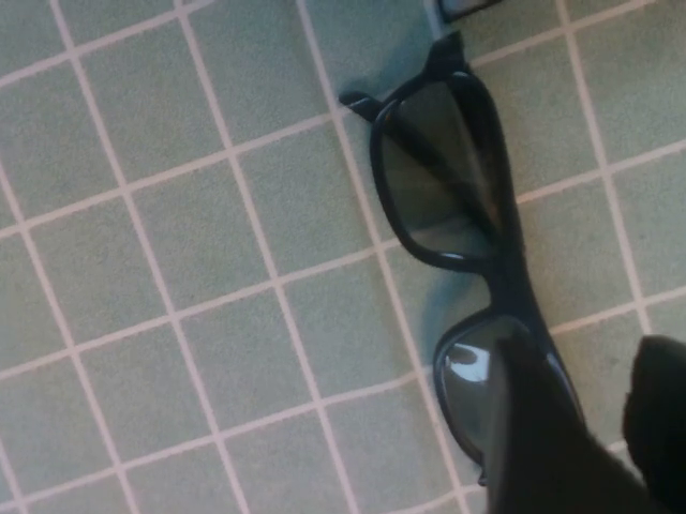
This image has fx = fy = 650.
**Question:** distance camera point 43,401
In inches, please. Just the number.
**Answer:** 10.1

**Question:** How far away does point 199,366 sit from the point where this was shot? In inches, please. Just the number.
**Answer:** 9.9

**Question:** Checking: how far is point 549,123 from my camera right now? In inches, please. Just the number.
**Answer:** 9.2

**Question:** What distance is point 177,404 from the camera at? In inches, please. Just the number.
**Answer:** 10.0

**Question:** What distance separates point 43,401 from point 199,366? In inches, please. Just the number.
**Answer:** 2.5

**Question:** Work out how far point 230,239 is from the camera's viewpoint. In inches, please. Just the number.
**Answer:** 9.6

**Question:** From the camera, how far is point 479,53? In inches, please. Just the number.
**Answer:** 9.1

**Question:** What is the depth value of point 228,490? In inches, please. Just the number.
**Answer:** 10.1

